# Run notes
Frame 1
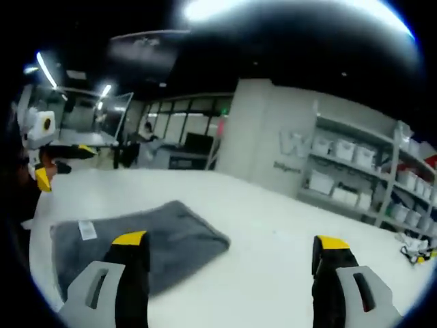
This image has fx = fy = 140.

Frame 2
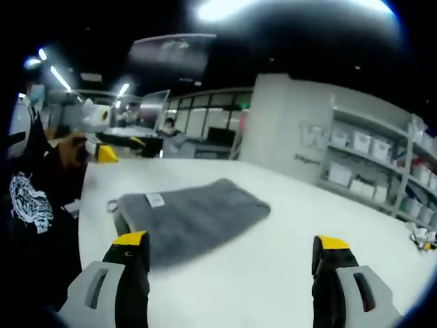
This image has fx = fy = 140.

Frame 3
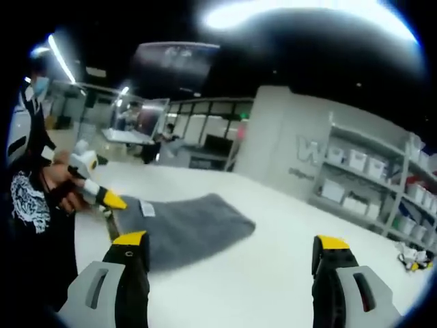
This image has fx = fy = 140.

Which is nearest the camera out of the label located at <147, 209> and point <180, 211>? label located at <147, 209>
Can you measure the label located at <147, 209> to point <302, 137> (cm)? 302
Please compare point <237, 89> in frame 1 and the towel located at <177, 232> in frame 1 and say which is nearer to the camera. towel located at <177, 232> in frame 1
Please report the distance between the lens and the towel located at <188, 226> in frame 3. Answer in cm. 29
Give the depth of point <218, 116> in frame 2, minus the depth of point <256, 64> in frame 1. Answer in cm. 227
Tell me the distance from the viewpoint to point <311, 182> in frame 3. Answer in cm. 248
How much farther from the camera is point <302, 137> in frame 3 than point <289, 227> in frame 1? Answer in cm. 217
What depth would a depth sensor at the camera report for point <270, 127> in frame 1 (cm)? 281
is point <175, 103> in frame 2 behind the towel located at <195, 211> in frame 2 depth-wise Yes
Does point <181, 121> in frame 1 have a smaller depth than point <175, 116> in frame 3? Yes
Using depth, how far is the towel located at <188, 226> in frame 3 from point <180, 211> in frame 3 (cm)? 6
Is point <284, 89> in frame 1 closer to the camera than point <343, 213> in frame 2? No
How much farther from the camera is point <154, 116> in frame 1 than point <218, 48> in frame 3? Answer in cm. 492
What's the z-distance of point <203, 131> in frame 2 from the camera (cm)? 497
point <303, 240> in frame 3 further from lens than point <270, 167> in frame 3 No
